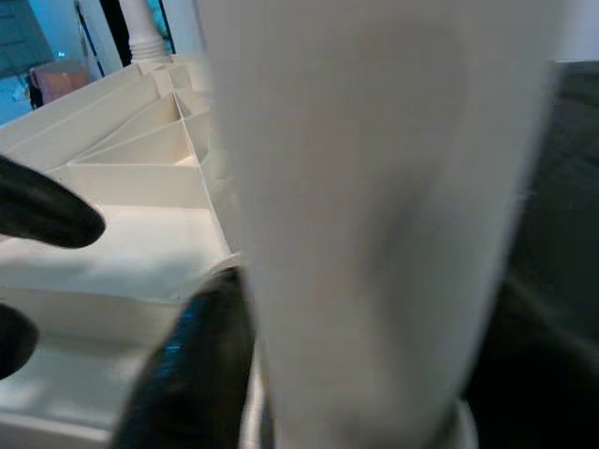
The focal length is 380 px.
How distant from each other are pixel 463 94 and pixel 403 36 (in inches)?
0.46

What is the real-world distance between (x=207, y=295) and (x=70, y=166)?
0.261m

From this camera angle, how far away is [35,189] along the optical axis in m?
0.124

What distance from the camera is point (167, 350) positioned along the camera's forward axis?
0.207 feet

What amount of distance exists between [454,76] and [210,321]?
0.179ft

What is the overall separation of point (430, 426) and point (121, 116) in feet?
1.320

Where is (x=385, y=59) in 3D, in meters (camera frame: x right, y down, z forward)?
(0.010, -0.018, 0.043)

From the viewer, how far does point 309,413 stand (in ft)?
0.206

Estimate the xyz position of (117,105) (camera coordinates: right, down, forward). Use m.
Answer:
(-0.185, -0.116, 0.385)

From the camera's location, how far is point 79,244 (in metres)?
0.140

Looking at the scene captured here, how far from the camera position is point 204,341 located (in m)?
0.065

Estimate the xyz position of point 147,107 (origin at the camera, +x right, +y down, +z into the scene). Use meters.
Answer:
(-0.164, -0.121, 0.408)

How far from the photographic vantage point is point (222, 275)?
7.9 centimetres

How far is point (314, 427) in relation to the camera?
64 millimetres

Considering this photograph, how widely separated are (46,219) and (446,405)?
132mm

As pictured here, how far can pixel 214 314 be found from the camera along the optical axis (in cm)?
7.0

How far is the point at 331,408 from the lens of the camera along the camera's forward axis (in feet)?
0.197
